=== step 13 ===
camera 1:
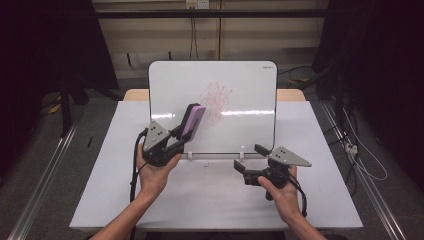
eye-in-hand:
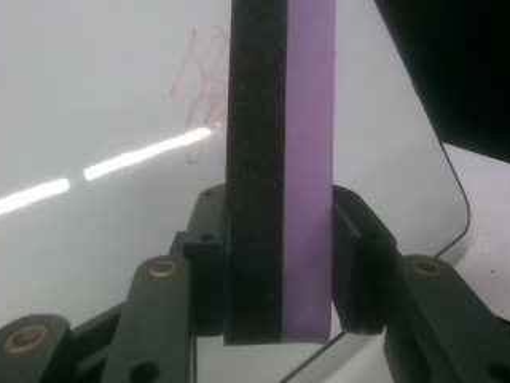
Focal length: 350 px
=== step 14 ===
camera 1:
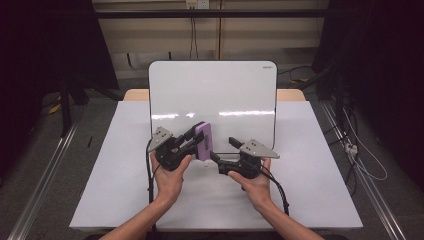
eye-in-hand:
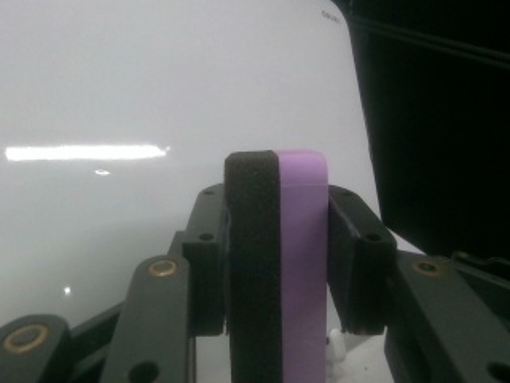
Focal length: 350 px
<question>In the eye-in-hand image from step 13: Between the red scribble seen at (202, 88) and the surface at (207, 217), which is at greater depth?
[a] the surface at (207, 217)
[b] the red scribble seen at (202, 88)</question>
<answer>[b] the red scribble seen at (202, 88)</answer>
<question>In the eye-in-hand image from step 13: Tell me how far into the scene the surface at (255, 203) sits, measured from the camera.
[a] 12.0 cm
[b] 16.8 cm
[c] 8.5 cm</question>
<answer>[c] 8.5 cm</answer>
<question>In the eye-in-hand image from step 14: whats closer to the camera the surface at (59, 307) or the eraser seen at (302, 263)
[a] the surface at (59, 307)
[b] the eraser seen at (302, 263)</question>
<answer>[b] the eraser seen at (302, 263)</answer>
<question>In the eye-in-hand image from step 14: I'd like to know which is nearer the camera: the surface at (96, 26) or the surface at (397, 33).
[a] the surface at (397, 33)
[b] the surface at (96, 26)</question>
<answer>[b] the surface at (96, 26)</answer>
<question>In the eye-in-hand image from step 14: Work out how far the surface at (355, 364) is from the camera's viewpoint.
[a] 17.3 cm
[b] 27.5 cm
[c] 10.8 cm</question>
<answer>[b] 27.5 cm</answer>
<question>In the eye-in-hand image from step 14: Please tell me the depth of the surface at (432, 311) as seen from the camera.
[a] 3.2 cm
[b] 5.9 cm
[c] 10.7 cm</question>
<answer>[b] 5.9 cm</answer>
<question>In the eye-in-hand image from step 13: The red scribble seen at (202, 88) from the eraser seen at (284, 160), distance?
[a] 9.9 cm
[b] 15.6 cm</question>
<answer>[b] 15.6 cm</answer>
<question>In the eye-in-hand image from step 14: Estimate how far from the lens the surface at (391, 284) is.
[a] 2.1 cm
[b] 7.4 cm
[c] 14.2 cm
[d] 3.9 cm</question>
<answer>[b] 7.4 cm</answer>
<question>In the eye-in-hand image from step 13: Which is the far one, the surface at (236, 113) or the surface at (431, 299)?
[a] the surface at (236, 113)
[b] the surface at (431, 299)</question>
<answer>[a] the surface at (236, 113)</answer>
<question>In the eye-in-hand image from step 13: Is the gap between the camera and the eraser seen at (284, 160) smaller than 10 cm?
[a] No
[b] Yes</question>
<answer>[b] Yes</answer>
